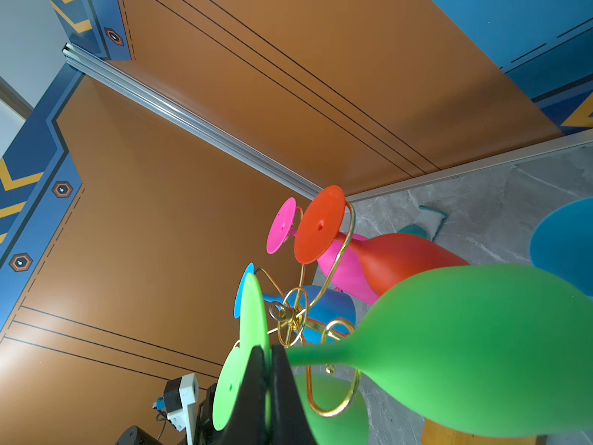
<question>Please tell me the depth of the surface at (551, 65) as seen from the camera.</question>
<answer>Around 36.5 cm.</answer>
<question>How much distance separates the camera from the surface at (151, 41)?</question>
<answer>Around 52.8 cm.</answer>
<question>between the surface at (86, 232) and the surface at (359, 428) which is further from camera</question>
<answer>The surface at (86, 232).</answer>
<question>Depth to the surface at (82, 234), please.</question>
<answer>Around 62.6 cm.</answer>
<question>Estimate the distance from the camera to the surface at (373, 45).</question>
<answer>Around 40.5 cm.</answer>
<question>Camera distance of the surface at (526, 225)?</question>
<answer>Around 42.7 cm.</answer>
